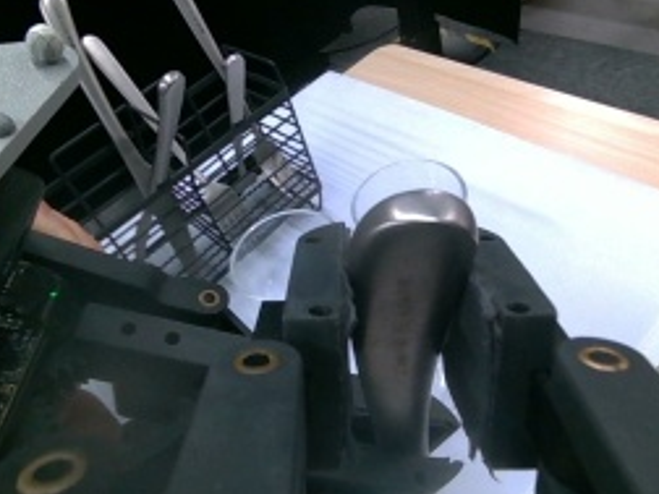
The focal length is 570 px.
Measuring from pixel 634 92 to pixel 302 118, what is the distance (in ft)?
3.99

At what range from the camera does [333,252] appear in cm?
10.1

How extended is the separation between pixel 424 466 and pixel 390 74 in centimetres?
57.1

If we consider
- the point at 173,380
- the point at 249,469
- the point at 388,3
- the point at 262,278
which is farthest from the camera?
the point at 388,3

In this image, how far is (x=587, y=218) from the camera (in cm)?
41.1

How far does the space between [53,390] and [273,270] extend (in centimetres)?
31.2

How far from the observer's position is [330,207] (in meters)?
0.49

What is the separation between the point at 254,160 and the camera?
1.581 ft

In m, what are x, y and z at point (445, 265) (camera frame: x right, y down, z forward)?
(0.019, 0.003, 0.090)

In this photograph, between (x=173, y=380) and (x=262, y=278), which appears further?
(x=262, y=278)

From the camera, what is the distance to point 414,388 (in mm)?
110

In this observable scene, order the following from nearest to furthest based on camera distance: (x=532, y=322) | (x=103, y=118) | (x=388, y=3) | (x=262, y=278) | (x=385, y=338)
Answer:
(x=532, y=322) → (x=385, y=338) → (x=103, y=118) → (x=262, y=278) → (x=388, y=3)

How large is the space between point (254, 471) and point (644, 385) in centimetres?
4.6

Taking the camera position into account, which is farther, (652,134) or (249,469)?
(652,134)

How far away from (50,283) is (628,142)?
484 mm

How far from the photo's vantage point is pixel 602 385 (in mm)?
66

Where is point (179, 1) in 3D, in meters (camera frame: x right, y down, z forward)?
(-0.113, -0.185, 0.424)

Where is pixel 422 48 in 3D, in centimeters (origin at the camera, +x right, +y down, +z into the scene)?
(28.3, -60.4, 170.5)

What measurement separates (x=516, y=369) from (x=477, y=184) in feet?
1.32

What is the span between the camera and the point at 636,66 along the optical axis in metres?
1.51

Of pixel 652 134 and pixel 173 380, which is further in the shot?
pixel 652 134

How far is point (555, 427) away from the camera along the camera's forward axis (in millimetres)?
74

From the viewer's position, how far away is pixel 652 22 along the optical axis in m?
1.62
